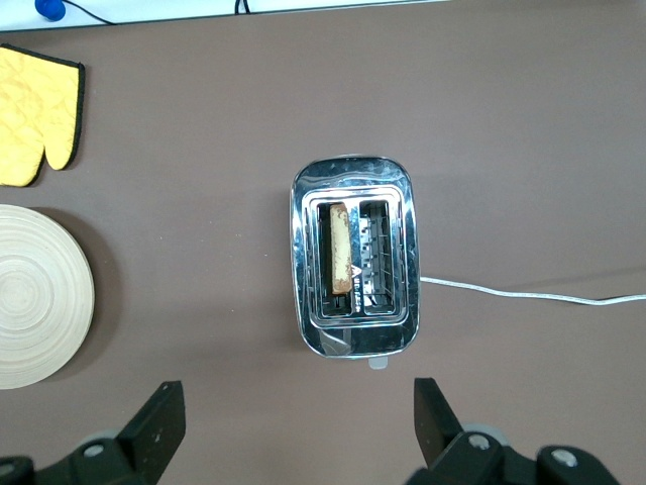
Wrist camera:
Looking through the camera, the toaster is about 47.8 cm away.
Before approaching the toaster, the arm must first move 5.1 cm to the right and 0.6 cm up.
